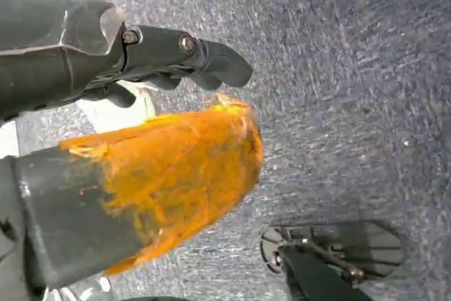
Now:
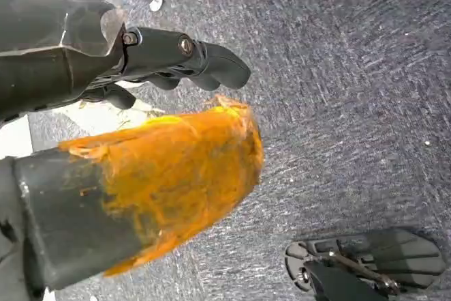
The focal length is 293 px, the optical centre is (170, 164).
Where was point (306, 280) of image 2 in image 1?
[278, 263]
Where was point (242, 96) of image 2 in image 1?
hidden
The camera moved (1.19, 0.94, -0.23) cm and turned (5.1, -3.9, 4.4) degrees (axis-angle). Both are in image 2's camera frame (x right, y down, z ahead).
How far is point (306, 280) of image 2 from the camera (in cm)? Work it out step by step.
Same point in image 1: (278, 263)
Lens distortion: small
Without the rotation = (278, 263) rotated by (-5.1, 3.9, -4.4) degrees = (314, 286)
Parallax in x = 314 − 306 = 8 px, too small to triangulate
Depth by eye ≈ 46.0 cm
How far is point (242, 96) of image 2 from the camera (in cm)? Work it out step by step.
Same point in image 1: hidden, so can't triangulate
Depth by eye ≈ 58.1 cm
